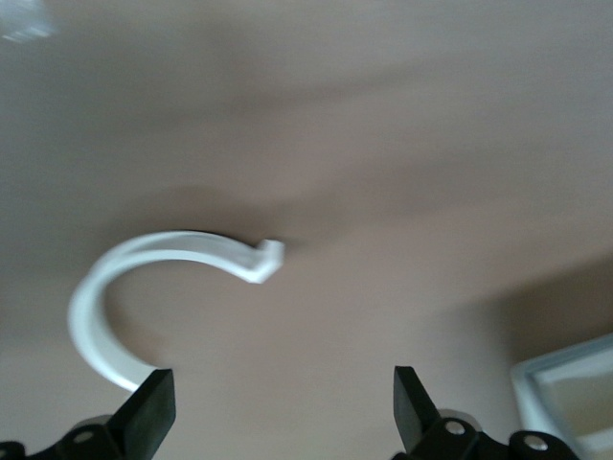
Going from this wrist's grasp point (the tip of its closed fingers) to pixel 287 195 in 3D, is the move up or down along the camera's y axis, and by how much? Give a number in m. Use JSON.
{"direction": "up", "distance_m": 0.088}

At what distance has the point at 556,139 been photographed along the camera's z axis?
24.9 cm

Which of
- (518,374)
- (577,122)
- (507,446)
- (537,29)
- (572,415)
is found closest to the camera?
(507,446)

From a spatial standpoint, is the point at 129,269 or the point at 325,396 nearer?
the point at 129,269

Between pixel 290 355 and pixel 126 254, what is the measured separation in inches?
6.61

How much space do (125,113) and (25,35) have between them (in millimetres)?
57

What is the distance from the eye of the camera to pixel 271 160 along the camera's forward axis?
238mm

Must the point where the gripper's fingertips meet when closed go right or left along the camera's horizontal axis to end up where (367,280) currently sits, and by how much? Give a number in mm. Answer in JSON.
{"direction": "right", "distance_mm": 57}

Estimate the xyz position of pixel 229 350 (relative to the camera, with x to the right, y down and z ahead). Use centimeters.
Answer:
(-7.1, 10.2, 32.6)

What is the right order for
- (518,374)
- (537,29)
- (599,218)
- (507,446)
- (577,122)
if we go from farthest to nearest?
(518,374) > (599,218) > (577,122) > (537,29) > (507,446)

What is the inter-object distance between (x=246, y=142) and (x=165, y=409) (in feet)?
0.506

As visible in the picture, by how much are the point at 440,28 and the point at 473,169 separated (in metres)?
0.095

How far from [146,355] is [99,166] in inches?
6.83

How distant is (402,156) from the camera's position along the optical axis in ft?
0.806

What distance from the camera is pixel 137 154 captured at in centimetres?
22.9

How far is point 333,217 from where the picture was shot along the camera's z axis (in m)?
0.265

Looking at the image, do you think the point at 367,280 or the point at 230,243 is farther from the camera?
the point at 367,280

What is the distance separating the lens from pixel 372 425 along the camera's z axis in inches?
16.14

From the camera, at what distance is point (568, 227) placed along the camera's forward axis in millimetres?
290

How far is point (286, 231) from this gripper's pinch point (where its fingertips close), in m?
0.122

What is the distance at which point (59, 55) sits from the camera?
19.6cm

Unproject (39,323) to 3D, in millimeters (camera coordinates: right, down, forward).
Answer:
(-214, 71, 291)

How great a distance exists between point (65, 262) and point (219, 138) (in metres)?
0.148

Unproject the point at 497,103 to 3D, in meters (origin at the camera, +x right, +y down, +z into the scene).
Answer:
(0.119, -0.083, 0.232)

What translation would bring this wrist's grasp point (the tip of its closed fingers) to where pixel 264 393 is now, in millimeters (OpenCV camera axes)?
(-33, 93, 198)

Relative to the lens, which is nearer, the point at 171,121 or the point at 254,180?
the point at 171,121

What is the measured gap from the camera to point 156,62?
203 millimetres
